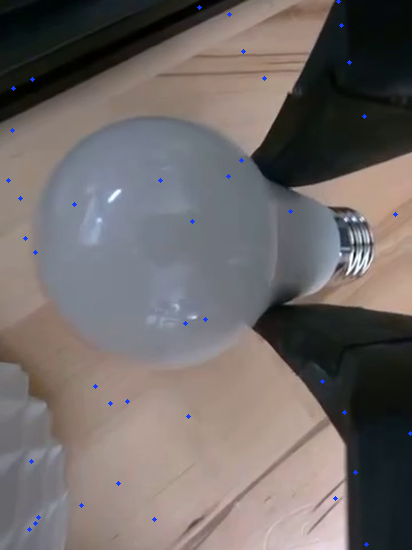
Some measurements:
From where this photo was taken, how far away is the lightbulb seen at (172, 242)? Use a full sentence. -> Relative to the camera, the lightbulb seen at (172, 242) sits at a depth of 3.1 inches.
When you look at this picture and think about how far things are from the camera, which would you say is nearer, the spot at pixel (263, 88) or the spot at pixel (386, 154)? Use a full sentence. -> Between the spot at pixel (263, 88) and the spot at pixel (386, 154), the one that comes first in depth is the spot at pixel (386, 154).
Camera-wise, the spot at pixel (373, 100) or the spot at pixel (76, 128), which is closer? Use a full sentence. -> Of the spot at pixel (373, 100) and the spot at pixel (76, 128), nearest the camera position is the spot at pixel (373, 100).
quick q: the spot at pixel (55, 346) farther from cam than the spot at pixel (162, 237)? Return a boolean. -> True
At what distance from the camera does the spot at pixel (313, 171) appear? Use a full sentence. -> The image puts the spot at pixel (313, 171) at a depth of 3.6 inches.
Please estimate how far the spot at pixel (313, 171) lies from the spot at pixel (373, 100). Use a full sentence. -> The distance of the spot at pixel (313, 171) from the spot at pixel (373, 100) is about 1.1 inches.
